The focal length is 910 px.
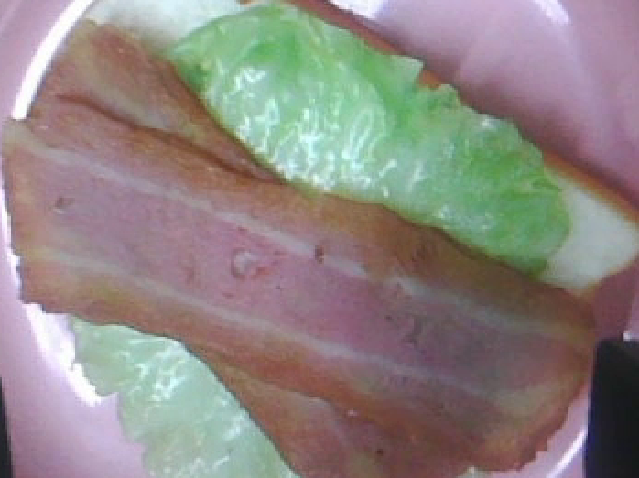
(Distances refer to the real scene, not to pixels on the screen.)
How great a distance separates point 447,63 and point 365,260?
46 millimetres

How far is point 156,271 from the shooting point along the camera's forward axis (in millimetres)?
195

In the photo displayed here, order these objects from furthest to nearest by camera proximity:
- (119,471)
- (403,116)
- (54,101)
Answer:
(119,471) → (54,101) → (403,116)

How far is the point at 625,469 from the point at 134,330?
119mm

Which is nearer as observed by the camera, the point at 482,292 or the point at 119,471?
the point at 482,292

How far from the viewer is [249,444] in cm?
19.7

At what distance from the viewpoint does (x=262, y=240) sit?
0.187 metres

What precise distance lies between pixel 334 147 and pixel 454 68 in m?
0.032

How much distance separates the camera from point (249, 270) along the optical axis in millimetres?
189

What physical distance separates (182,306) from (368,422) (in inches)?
1.79

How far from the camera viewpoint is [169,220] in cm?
19.3

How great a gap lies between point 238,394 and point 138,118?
0.063 m

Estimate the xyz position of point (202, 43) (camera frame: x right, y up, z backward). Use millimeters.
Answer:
(-25, 41, -190)

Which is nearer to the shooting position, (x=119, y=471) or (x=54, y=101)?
(x=54, y=101)

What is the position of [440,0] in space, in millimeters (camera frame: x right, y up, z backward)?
(25, 49, -189)

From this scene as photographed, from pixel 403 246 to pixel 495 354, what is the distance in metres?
0.028

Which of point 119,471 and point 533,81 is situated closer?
point 533,81

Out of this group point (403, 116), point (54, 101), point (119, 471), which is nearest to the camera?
point (403, 116)

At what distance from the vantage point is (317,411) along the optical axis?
0.628 ft

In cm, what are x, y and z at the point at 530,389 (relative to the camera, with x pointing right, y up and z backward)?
(4.2, -3.0, -18.6)

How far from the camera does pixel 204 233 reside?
191mm

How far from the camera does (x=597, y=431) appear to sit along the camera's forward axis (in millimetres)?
116

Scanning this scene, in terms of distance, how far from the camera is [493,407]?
18.7cm
